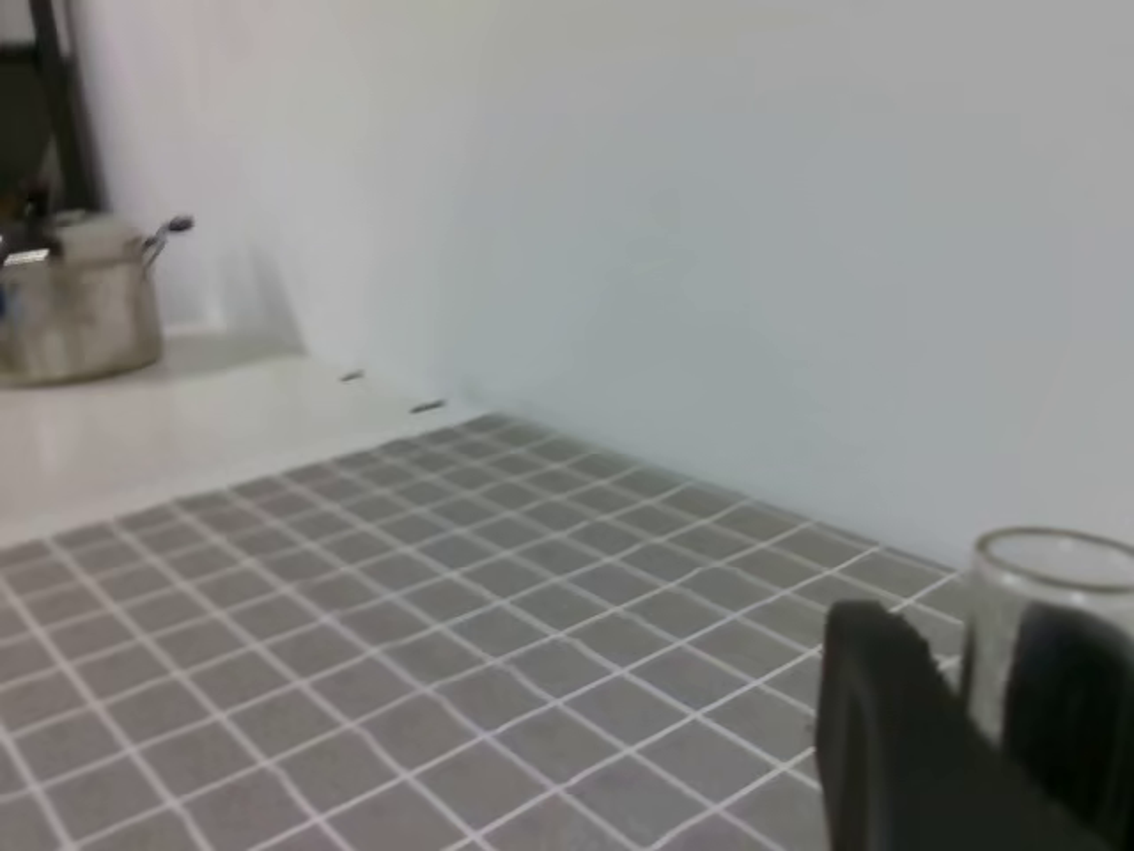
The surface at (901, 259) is 165 millimeters above the counter.
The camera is 257 millimeters above the counter.
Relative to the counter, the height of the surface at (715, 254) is 157 millimeters.
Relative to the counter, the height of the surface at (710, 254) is 156 millimeters.
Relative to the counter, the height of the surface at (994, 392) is 103 millimeters.
